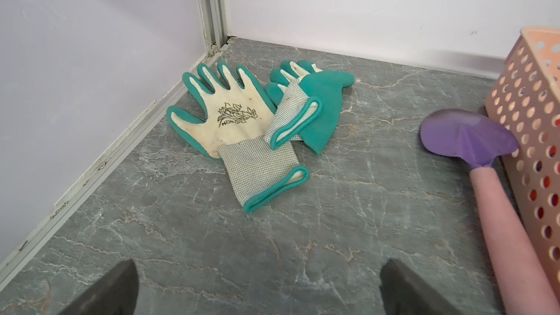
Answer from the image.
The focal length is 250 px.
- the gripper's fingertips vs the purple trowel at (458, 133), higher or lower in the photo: Lower.
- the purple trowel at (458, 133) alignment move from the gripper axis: 19.7 centimetres to the right / 2.1 centimetres down.
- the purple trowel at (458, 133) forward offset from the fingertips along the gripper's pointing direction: 15.2 centimetres.
